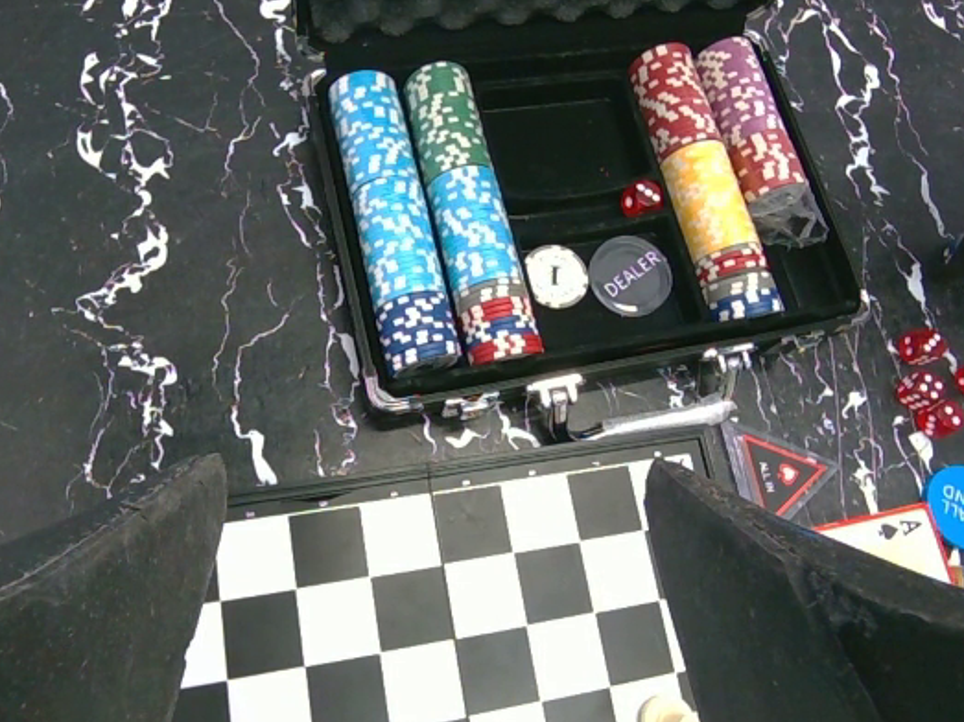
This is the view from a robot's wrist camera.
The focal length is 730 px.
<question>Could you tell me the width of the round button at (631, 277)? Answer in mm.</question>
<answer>49 millimetres</answer>
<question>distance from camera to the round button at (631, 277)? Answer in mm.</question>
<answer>426 millimetres</answer>
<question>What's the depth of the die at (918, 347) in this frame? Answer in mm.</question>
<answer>437 millimetres</answer>
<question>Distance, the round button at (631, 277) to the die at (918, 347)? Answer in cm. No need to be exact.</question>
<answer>18 centimetres</answer>
